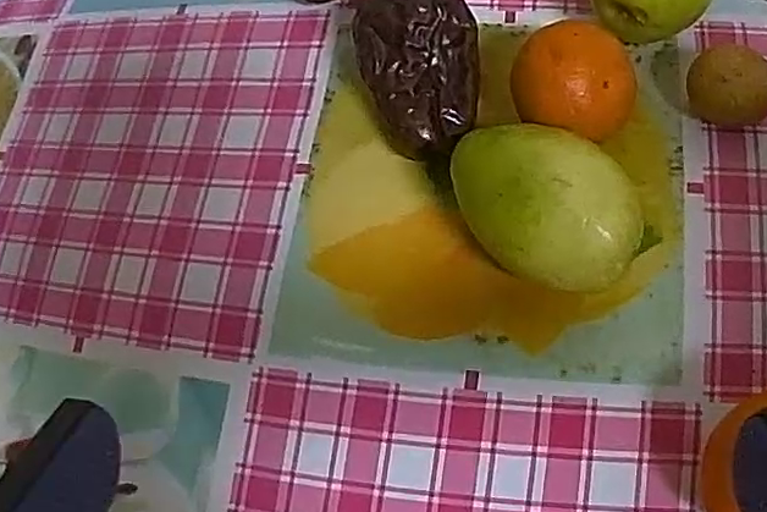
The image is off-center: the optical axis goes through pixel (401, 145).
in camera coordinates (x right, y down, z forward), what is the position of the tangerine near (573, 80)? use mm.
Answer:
[41, -28, 195]
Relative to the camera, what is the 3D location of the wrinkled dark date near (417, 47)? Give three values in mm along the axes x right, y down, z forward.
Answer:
[-1, -39, 210]
